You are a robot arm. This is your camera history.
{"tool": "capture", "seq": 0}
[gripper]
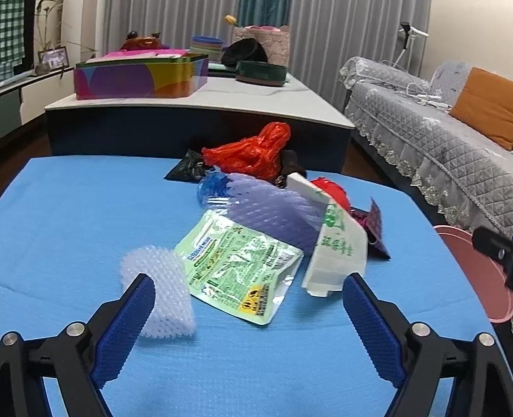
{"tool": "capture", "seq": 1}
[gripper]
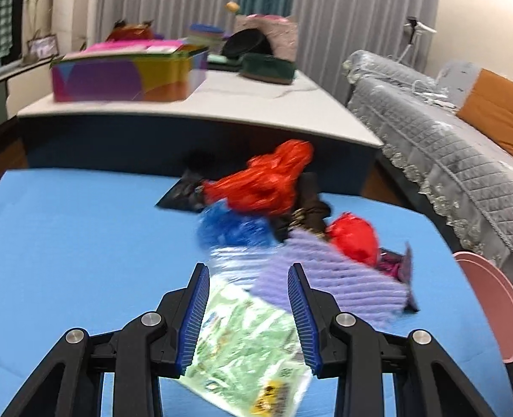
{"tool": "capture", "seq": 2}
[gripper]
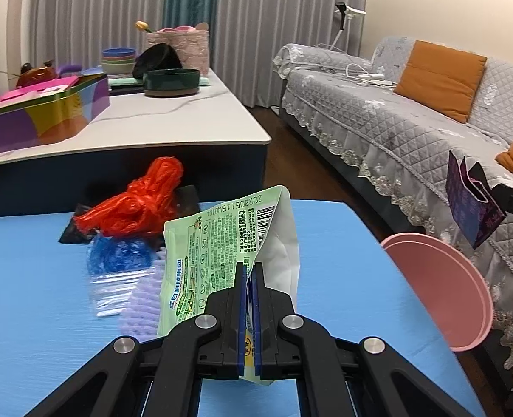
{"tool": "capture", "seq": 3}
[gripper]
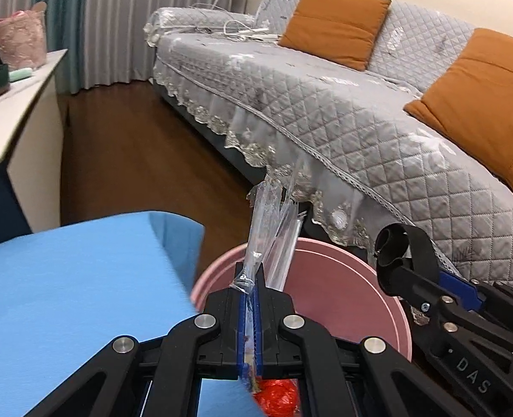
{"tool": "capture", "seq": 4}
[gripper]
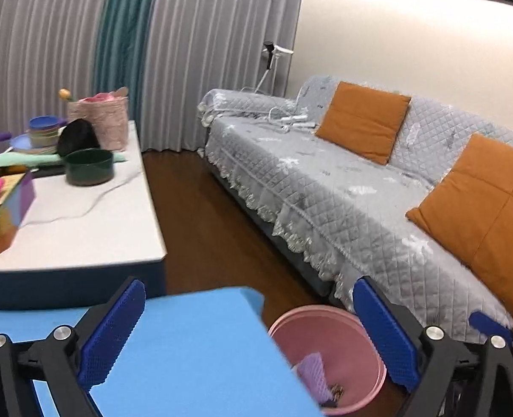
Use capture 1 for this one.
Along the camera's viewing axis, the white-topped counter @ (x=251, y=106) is 37 cm out.
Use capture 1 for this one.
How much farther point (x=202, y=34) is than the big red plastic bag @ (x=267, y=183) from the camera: 40 cm.
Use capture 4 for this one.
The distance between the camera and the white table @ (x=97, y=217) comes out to 44 cm.
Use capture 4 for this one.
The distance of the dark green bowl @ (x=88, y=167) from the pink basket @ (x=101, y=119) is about 28 cm.
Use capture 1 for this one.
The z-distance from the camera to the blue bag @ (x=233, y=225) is 27 cm.
